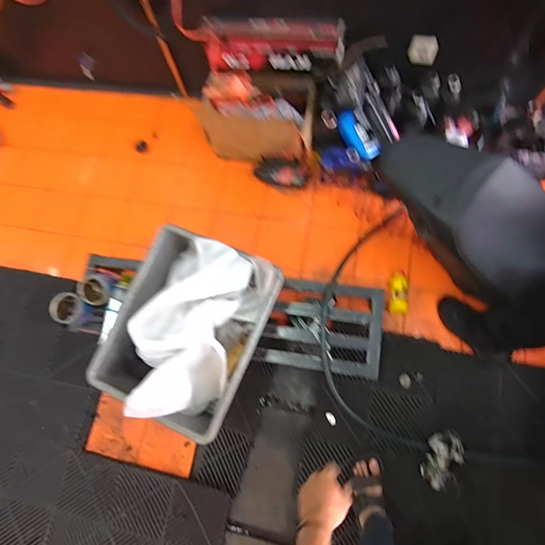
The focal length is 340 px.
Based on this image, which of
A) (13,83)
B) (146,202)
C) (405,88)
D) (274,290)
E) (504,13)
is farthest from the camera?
(13,83)

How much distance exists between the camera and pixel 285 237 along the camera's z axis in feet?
4.44

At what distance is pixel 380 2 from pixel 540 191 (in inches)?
29.75

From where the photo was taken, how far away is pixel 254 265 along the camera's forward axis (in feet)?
3.07

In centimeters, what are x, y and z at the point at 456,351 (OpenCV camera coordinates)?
(62.1, 26.7, 114.2)

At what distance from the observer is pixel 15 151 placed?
5.025ft

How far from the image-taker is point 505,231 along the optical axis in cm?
97.9

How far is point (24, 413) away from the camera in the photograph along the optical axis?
1.28 metres

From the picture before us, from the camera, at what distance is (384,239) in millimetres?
1281

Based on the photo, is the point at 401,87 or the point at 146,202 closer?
the point at 401,87

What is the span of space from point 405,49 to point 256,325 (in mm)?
1058

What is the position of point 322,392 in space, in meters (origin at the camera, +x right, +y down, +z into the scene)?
(0.173, 0.413, 1.168)

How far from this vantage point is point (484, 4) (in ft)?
3.49

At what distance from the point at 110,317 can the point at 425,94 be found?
1.34 meters

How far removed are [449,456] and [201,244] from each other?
967mm

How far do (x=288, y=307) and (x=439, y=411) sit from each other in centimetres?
58.8

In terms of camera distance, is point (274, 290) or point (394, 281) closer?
point (274, 290)

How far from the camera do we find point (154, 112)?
153.0 centimetres

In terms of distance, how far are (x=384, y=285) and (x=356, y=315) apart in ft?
0.96

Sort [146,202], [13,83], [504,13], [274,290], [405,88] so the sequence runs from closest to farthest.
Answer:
[274,290] → [504,13] → [405,88] → [146,202] → [13,83]

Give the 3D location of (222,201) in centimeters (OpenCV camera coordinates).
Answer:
(-20.8, -29.6, 142.5)

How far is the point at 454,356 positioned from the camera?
3.746 feet

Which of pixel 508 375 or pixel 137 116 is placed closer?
pixel 508 375
